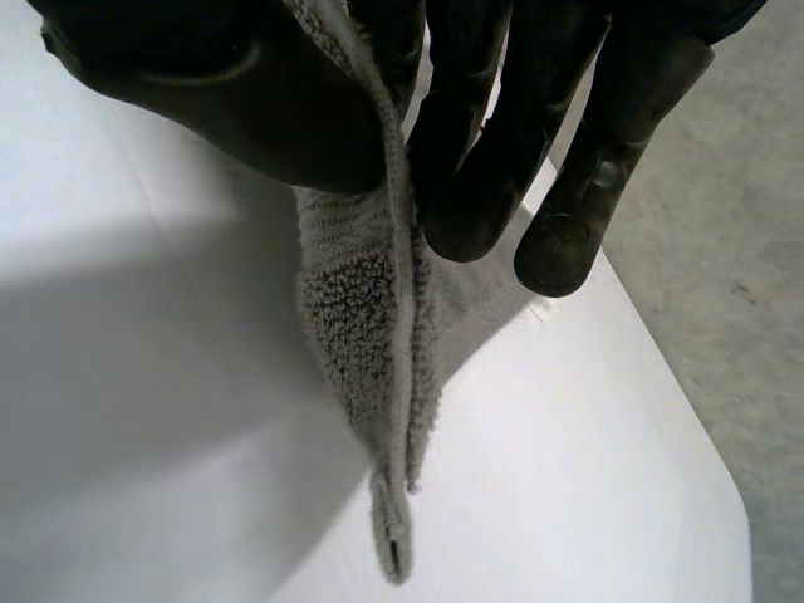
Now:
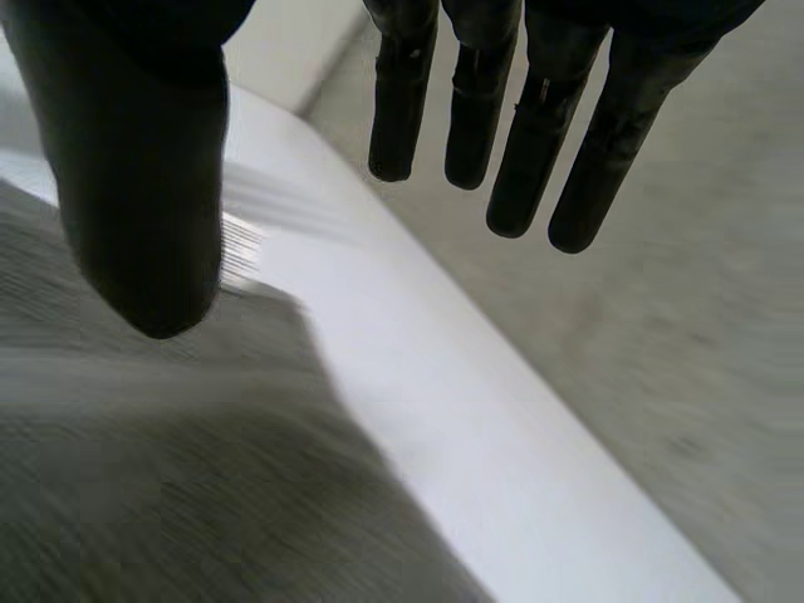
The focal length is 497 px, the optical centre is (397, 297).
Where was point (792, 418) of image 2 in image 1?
[718, 125]
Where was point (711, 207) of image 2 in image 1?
out of view
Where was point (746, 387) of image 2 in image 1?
[689, 92]
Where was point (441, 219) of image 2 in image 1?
out of view
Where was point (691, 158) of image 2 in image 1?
out of view
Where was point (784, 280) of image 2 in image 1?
out of view
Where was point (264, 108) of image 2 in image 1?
out of view
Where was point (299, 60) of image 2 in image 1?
out of view
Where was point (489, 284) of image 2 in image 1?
out of view
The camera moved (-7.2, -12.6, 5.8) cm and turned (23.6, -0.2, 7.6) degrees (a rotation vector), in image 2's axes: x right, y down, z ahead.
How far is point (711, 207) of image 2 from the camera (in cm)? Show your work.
Same point in image 1: out of view, so can't triangulate
Depth ≈ 54.7 cm
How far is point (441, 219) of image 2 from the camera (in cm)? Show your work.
Same point in image 1: out of view, so can't triangulate
Depth ≈ 73.7 cm
